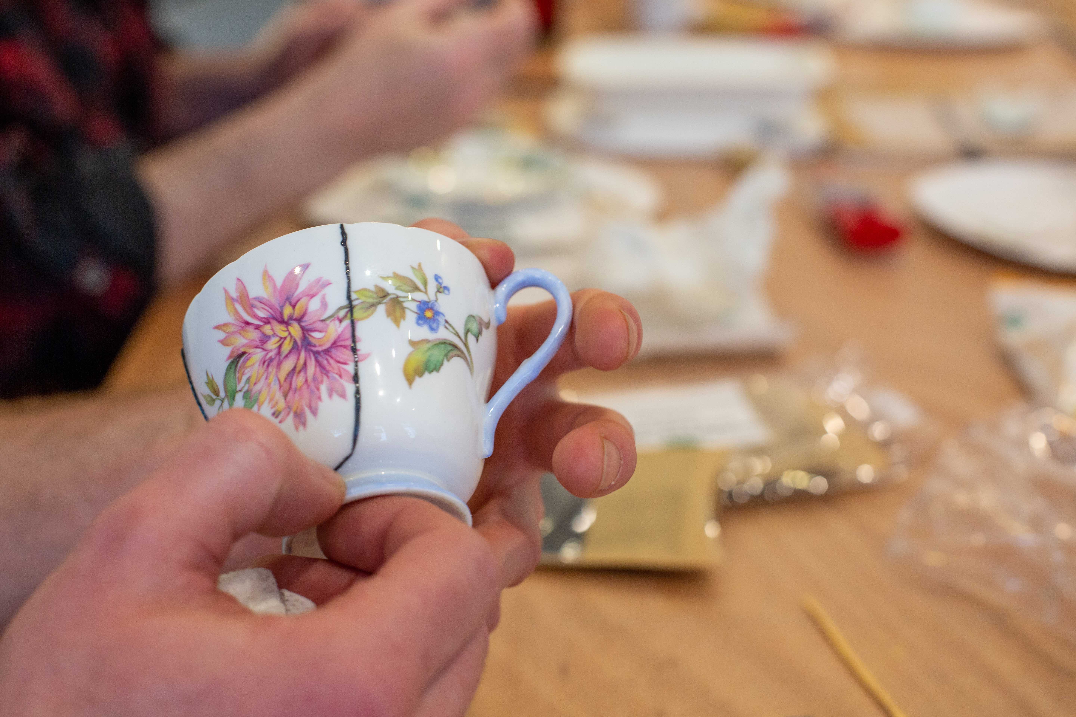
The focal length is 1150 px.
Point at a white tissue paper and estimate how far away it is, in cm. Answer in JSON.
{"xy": [699, 270], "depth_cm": 56.7}
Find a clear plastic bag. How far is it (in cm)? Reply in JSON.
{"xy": [825, 433], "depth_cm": 47.7}
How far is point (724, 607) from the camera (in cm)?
41.7
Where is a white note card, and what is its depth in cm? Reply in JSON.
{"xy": [689, 416], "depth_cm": 49.6}
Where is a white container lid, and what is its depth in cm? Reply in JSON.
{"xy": [694, 65], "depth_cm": 82.6}
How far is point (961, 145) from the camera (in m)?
0.77
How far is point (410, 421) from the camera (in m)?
0.34
